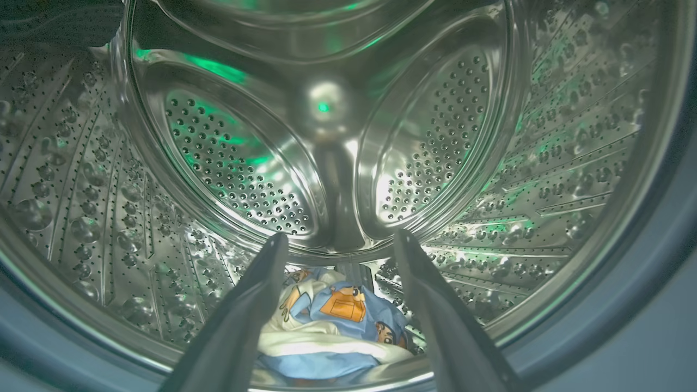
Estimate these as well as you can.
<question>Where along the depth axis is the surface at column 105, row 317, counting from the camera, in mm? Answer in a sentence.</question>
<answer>The surface at column 105, row 317 has a depth from the camera of 150 mm.</answer>
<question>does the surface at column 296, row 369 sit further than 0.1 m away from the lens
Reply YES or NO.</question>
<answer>YES</answer>
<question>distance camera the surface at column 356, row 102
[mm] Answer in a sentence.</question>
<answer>From the viewpoint of this photo, the surface at column 356, row 102 is 333 mm away.</answer>
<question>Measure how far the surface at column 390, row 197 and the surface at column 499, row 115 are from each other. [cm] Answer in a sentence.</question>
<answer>Measured point to point, the surface at column 390, row 197 and the surface at column 499, row 115 are 18 cm apart.</answer>
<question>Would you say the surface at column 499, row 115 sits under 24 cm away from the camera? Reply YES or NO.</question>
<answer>NO</answer>
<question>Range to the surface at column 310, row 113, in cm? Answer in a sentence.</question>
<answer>The z-distance from the camera to the surface at column 310, row 113 is 34 cm.</answer>
